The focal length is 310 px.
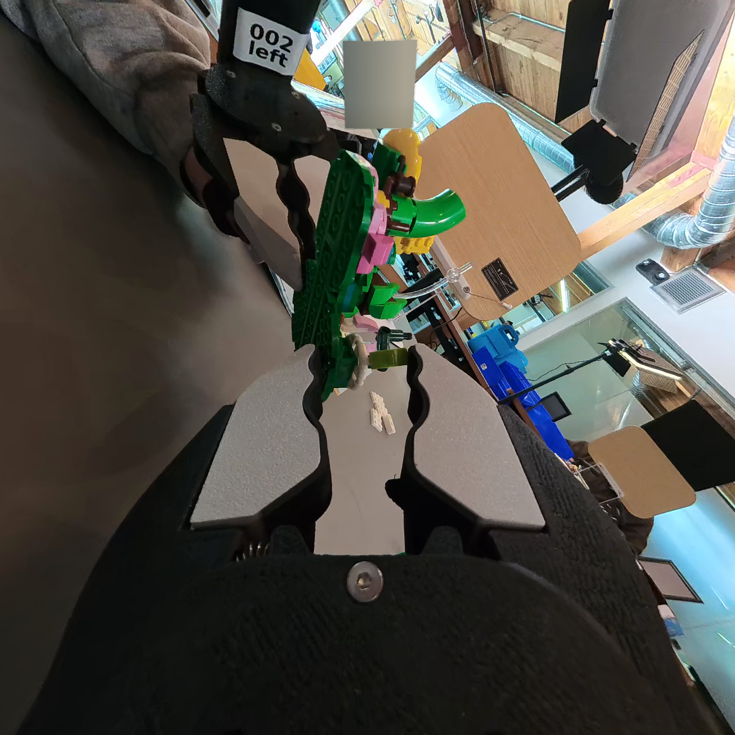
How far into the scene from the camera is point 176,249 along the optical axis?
8.69 inches

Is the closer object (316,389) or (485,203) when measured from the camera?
(316,389)

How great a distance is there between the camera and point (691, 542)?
8.795 ft

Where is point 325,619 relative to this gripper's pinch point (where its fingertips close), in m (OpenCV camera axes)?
(-0.006, 0.045, -0.099)

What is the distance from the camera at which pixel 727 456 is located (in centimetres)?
110.7

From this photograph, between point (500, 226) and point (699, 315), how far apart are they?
401.5 cm

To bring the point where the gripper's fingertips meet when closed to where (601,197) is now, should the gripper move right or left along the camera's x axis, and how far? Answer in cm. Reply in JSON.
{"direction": "right", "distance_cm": 142.0}

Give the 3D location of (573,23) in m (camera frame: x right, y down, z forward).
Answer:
(0.387, -0.647, 0.580)

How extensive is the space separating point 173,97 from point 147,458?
249 millimetres

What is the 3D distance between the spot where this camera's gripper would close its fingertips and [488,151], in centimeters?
58.8

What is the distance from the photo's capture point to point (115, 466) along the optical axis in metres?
0.124

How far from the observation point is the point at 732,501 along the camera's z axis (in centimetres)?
269.6

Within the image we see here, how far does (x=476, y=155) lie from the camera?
1.792ft

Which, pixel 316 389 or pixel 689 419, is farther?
pixel 689 419

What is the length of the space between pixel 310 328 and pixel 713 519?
163.60 inches

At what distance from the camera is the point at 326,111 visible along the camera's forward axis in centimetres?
61.7

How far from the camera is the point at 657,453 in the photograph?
4.205 feet

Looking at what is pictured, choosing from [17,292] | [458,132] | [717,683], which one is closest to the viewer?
[17,292]

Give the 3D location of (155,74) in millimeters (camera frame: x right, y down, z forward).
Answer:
(-145, -201, 212)

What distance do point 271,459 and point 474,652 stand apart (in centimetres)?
5.3

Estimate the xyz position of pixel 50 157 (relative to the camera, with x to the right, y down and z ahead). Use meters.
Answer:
(-0.177, -0.117, 0.172)

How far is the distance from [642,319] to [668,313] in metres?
0.206

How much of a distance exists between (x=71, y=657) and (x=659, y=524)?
4149mm

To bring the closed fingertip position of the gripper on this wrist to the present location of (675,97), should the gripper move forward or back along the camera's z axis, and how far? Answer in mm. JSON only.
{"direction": "forward", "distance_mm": 399}

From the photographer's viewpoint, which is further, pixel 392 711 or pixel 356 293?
pixel 356 293

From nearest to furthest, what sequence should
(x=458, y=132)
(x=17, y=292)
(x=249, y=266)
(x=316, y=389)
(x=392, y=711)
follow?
(x=392, y=711) → (x=316, y=389) → (x=17, y=292) → (x=249, y=266) → (x=458, y=132)

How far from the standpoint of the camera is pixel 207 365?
0.190 meters
